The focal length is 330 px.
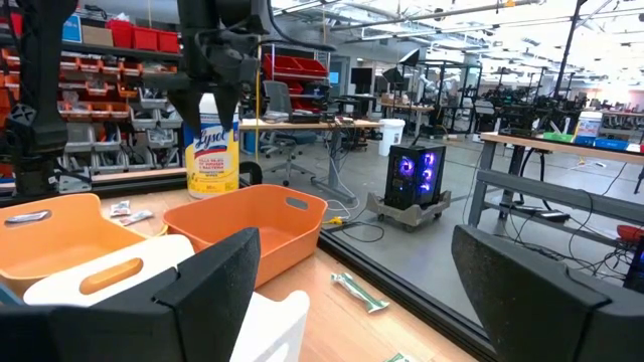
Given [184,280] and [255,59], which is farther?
[255,59]

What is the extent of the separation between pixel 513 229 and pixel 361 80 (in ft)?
10.28

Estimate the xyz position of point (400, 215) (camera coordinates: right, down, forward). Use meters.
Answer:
(0.598, 0.257, 2.508)

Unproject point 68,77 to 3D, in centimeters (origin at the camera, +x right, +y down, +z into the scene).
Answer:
(-138.6, -56.9, 175.9)

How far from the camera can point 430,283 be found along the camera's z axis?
1.88m

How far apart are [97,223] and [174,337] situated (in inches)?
20.36

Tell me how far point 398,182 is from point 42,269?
231.7cm

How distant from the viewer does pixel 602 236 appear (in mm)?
2031

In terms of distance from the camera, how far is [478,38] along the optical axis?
5062 mm

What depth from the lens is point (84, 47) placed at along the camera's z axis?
1750mm

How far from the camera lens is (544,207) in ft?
8.38

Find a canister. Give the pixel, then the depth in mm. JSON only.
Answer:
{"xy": [210, 151], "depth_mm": 646}

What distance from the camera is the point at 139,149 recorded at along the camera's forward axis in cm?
196.2

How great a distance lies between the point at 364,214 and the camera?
2.77 meters

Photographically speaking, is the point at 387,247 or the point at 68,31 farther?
the point at 387,247

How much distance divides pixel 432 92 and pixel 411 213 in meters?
3.33

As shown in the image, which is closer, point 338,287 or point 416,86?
point 338,287

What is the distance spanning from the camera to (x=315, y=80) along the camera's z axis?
13.197 ft
